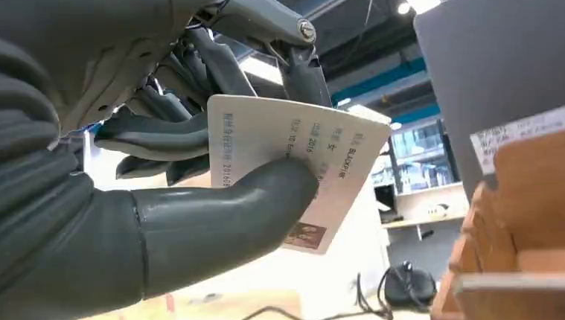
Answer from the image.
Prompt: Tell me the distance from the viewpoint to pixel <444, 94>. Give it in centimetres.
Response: About 21.5 centimetres from the camera.

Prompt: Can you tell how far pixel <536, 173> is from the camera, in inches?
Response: Maybe 6.3 inches.

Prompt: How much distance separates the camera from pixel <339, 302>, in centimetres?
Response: Roughly 36.1 centimetres.

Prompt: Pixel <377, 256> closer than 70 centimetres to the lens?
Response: yes

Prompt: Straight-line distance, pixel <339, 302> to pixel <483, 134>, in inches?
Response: The distance is about 9.8 inches.

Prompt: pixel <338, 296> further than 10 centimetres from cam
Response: yes

